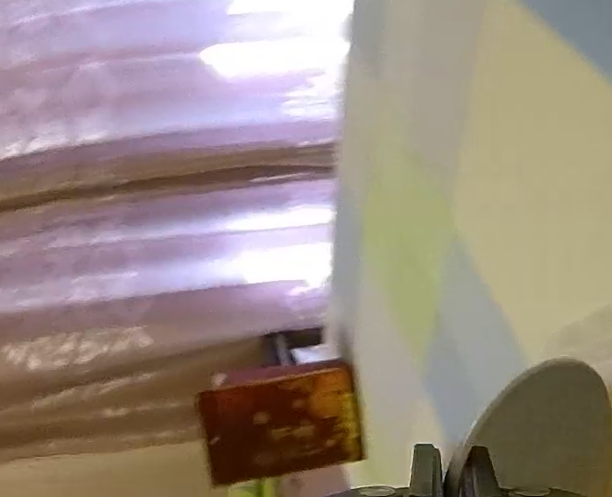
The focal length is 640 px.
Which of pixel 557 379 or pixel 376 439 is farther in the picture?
pixel 376 439

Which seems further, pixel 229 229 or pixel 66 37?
pixel 229 229

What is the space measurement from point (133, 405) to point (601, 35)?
2.06m

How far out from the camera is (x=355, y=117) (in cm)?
60.0

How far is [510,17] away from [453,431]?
289mm

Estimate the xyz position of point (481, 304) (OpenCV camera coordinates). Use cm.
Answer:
(10.2, 3.2, 37.1)

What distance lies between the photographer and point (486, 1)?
1.029 feet

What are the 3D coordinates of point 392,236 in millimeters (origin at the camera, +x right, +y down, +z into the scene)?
(71, -10, 530)

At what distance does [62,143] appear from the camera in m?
1.50

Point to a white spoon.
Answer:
[541,416]

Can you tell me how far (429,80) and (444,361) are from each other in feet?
0.64

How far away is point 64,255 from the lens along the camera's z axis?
5.434ft

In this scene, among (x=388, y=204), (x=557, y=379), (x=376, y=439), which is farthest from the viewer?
(x=376, y=439)

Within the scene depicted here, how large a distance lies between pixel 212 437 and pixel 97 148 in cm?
102.8

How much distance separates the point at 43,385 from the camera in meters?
1.90

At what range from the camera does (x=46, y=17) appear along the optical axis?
131.9 centimetres

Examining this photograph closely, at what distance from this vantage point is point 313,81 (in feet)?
5.13

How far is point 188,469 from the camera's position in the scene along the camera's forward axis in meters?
2.21
